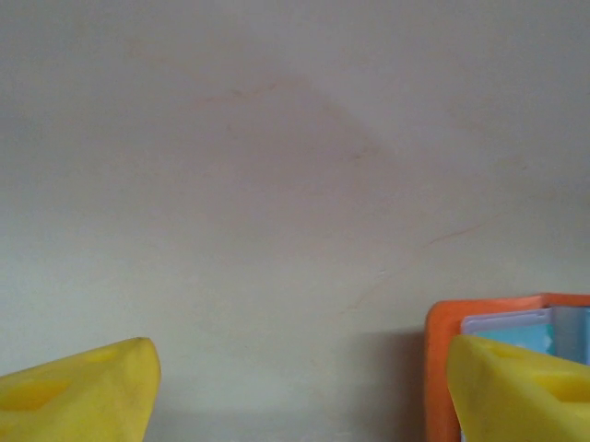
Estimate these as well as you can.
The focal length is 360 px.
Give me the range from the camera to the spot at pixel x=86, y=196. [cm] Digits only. 12.4
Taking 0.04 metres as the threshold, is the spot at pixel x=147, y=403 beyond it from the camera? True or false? true
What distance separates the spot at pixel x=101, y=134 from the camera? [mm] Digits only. 127
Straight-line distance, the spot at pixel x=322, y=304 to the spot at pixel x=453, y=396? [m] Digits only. 0.055
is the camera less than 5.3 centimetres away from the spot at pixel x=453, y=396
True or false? false
